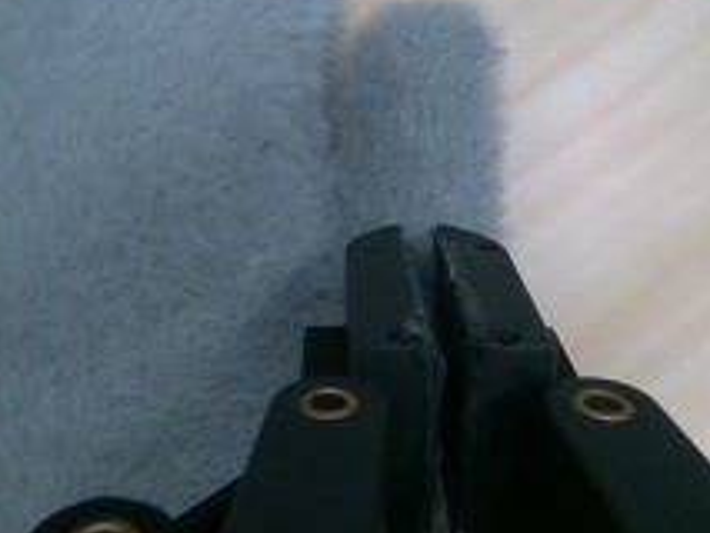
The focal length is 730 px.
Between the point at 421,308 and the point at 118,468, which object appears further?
the point at 118,468

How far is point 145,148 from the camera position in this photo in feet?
0.507

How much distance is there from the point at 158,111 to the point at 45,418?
0.233 ft

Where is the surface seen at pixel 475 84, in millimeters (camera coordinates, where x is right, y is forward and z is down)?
(27, 159, -40)

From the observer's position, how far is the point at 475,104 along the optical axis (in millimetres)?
157

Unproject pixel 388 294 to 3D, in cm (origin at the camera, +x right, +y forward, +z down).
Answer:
(0.4, 9.0, 0.3)

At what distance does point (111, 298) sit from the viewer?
13.6 centimetres

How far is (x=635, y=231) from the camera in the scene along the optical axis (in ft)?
0.478

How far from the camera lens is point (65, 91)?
6.44 inches

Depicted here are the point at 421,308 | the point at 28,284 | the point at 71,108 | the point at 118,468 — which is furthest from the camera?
the point at 71,108

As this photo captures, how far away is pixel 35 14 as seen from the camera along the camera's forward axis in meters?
0.173

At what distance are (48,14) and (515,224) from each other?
12.1 centimetres

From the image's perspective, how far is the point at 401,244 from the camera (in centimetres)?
10.8

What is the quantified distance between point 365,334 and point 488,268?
0.022 metres

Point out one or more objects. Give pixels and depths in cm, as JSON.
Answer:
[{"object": "grey mitten", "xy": [135, 228], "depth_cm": 14.4}]

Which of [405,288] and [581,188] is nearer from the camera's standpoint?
[405,288]

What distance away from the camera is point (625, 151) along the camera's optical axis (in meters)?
0.153
